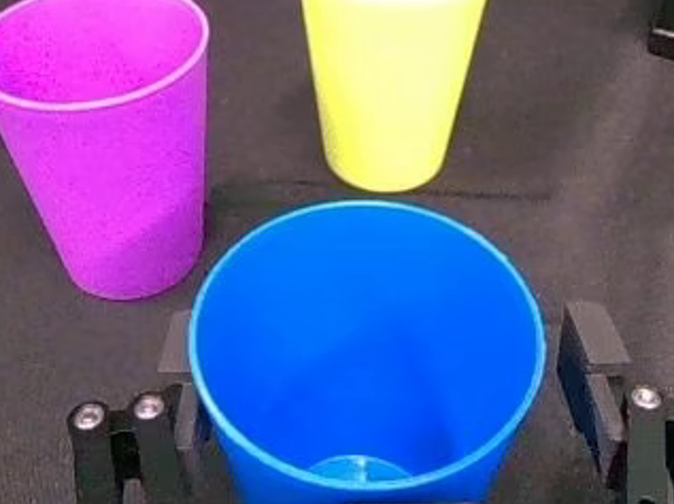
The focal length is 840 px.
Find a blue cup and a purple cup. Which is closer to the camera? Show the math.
Blue cup: pixel (366, 337), depth ≈ 19.4 cm
Purple cup: pixel (88, 71), depth ≈ 26.1 cm
Compare the depths: 19.4 < 26.1
Closer to the camera: blue cup
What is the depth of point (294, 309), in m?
0.184
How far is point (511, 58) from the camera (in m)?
0.368
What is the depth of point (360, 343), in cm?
19.5
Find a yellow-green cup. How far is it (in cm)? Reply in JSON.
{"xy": [400, 13], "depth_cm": 24.1}
